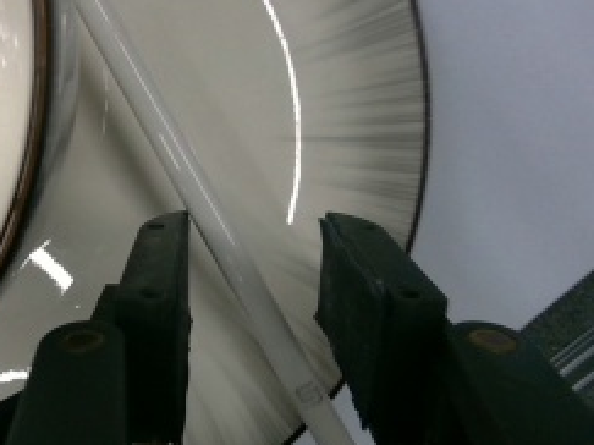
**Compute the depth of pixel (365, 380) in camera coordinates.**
7.7 centimeters.

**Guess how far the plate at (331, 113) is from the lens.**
12.0 centimeters.

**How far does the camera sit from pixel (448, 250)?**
15.4 centimeters.

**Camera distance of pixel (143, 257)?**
7.8 centimeters.

